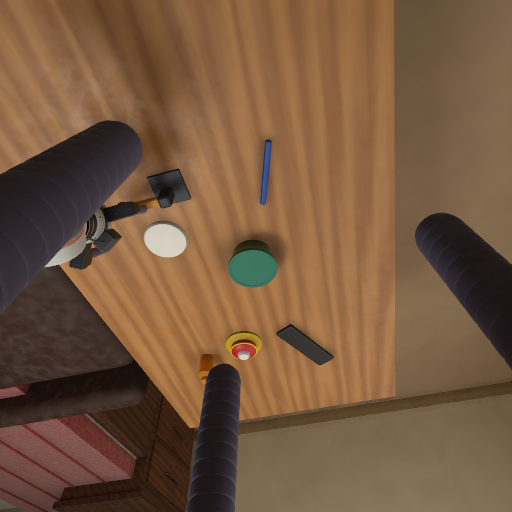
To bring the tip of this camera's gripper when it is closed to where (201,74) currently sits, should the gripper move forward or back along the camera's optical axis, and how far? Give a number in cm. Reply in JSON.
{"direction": "forward", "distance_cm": 45.0}

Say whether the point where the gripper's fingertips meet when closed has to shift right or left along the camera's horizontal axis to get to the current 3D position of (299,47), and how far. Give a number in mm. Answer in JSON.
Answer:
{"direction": "right", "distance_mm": 70}

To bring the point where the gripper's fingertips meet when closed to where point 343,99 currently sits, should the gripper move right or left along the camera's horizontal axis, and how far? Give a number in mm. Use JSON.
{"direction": "right", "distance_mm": 156}

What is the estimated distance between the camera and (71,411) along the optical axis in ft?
4.794

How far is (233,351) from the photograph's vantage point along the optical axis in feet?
3.320

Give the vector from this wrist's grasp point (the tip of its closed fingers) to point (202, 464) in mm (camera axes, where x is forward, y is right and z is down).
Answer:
(-13, -22, 75)

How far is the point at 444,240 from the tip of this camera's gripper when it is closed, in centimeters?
6.6

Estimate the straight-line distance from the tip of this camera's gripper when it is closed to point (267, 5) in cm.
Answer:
55.4

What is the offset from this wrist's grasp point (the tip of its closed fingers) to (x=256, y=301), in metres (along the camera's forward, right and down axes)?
(0.797, -0.001, 0.121)

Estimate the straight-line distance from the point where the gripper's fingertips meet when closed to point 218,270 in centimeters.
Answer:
73.2

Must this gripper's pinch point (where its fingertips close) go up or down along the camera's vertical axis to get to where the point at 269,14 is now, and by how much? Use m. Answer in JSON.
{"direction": "up", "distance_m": 0.381}

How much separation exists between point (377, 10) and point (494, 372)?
3.030 metres

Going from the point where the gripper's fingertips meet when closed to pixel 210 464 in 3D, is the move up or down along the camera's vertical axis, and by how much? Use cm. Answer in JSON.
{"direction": "down", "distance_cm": 7.4}

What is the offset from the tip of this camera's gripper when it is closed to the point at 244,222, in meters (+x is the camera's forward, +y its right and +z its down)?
(0.639, -0.028, -0.078)

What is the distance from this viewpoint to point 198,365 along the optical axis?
1112 millimetres

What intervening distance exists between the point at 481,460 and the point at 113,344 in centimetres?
267.1

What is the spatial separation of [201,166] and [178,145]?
2.32 inches

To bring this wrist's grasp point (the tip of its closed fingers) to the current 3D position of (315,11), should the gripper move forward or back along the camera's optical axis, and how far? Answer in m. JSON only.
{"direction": "forward", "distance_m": 0.401}

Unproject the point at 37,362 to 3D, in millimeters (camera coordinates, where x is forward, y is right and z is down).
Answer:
(1369, -865, 422)

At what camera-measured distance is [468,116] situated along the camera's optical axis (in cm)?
147.7
